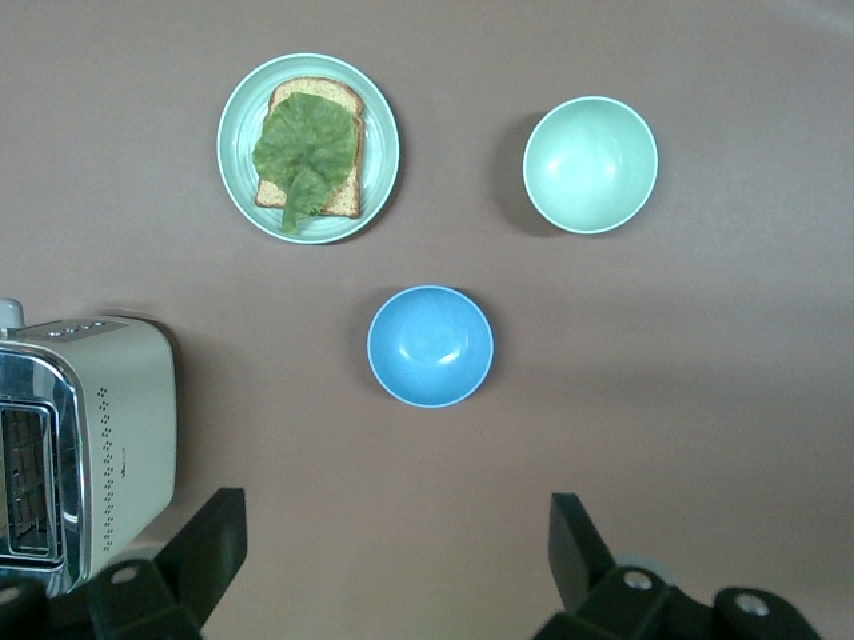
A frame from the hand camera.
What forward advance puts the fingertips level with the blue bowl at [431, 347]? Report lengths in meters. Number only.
0.445
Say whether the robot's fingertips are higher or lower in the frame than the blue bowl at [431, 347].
lower
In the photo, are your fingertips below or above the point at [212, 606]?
above
